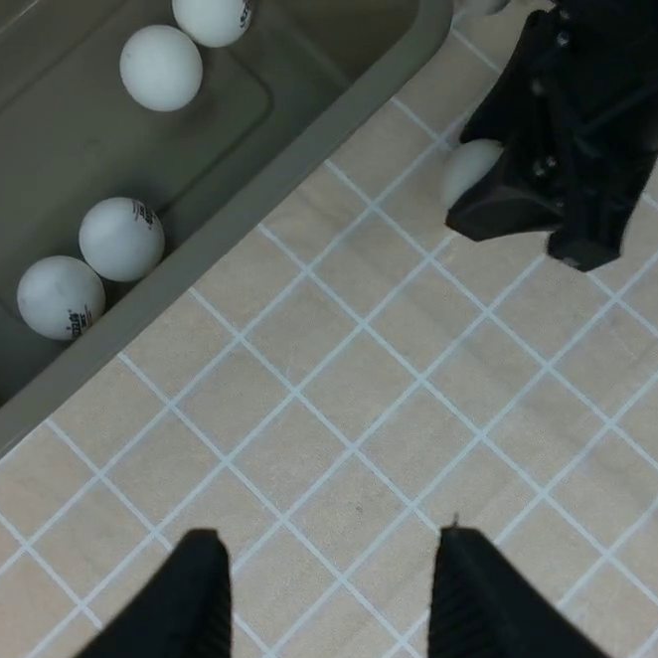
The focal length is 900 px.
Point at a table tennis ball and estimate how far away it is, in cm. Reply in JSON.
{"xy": [159, 53], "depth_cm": 43.2}
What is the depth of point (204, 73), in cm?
47.3
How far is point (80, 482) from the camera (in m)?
0.439
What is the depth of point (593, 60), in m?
0.317
